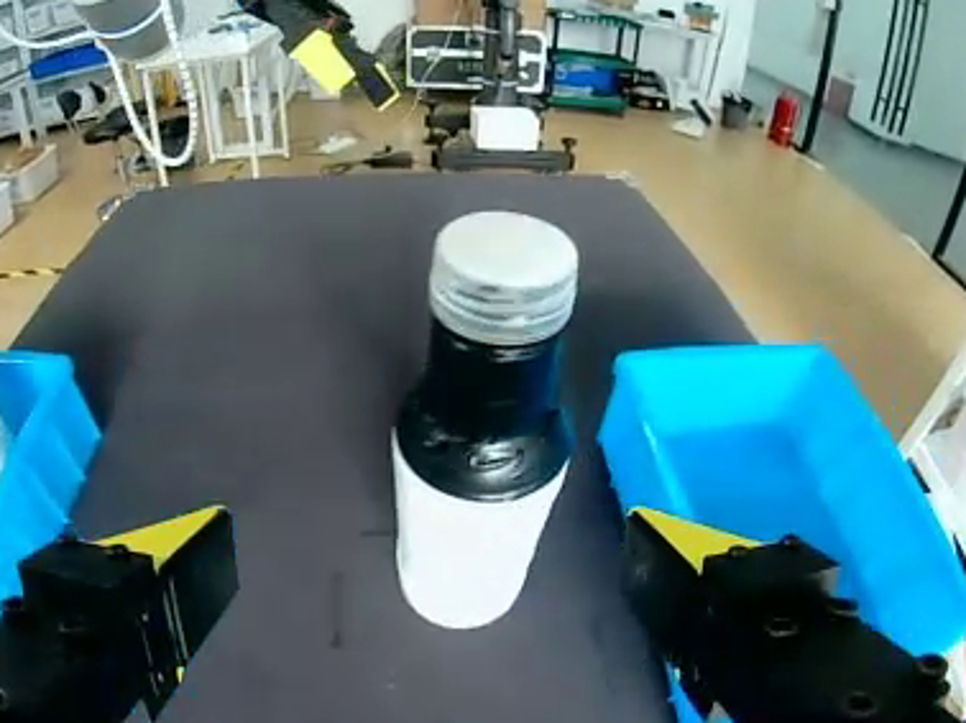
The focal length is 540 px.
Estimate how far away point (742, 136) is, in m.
3.560
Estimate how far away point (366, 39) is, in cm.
372.2
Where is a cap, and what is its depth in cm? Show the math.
Location: (502, 287)
Edges: (430, 278), (576, 278)
Apparent size = 576 - 430 = 146 px
Actual size ~ 3.8 cm
Depth = focal length * actual size / apparent size = 540 * 3.8 / 146 = 14.1 cm
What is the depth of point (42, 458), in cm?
23.5
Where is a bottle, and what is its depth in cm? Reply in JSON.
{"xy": [479, 440], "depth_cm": 16.2}
